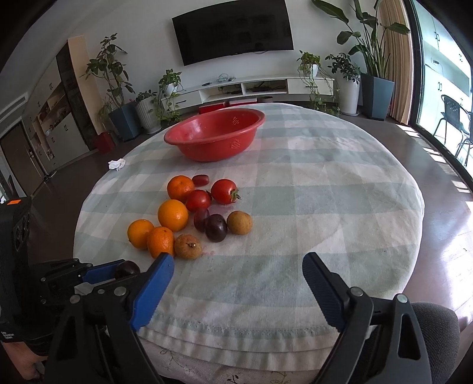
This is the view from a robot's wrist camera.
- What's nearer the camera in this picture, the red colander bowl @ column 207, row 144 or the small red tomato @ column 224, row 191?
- The small red tomato.
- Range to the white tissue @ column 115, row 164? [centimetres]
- 38.1 cm.
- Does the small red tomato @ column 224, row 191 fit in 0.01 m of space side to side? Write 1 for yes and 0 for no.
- 0
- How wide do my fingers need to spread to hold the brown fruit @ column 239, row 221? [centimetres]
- 2.7 cm.
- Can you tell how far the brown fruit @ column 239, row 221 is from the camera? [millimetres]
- 187 mm.
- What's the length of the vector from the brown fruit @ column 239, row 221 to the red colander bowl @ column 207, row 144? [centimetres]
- 14.0 cm.
